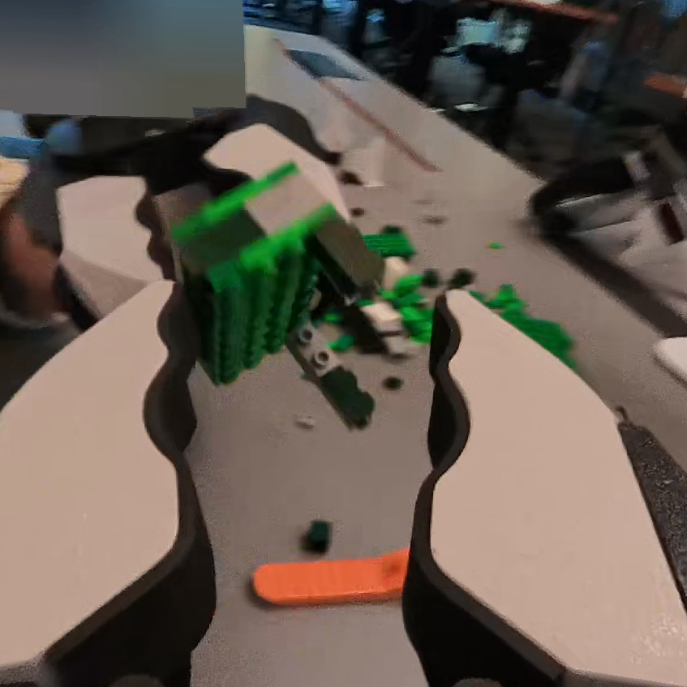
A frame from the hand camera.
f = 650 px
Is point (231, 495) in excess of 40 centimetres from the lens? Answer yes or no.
No.

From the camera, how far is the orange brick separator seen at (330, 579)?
24.5 centimetres.

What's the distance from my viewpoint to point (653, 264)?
59.9 centimetres.

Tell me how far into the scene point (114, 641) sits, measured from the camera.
6.4 centimetres.

